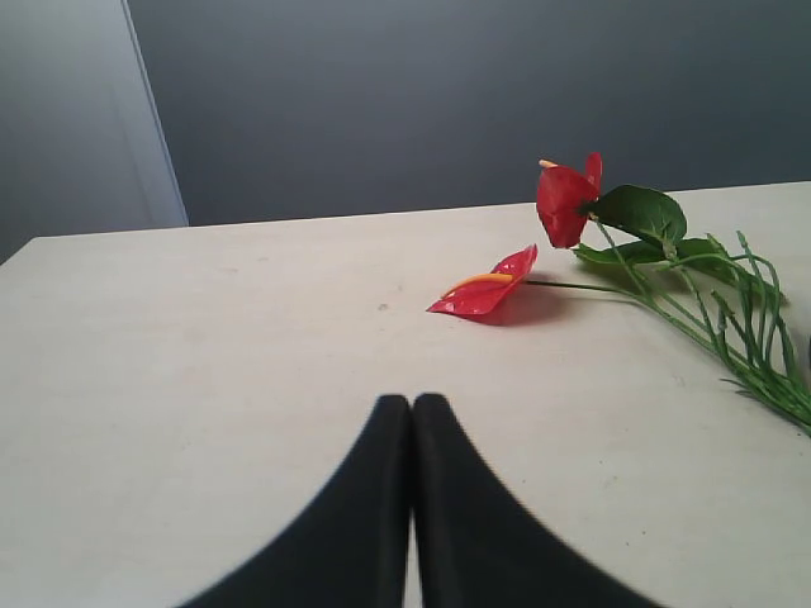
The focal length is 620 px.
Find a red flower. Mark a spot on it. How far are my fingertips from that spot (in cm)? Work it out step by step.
Where the fingertips would meet: at (411, 442), depth ≈ 12.0 cm
Red flower: at (479, 291), depth ≈ 51.3 cm
Ahead = object depth - fingertip depth = 51.3 - 12.0 = 39.3 cm
Right of the fingertips ≈ 6.1 cm
Down from the fingertips ≈ -1.9 cm
Total distance = sqrt(ahead^2 + right^2 + down^2) = sqrt(39.3^2 + 6.1^2 + (-1.9)^2) = 39.8 cm
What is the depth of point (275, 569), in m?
0.065
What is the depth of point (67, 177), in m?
1.086
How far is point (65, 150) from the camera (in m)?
1.064
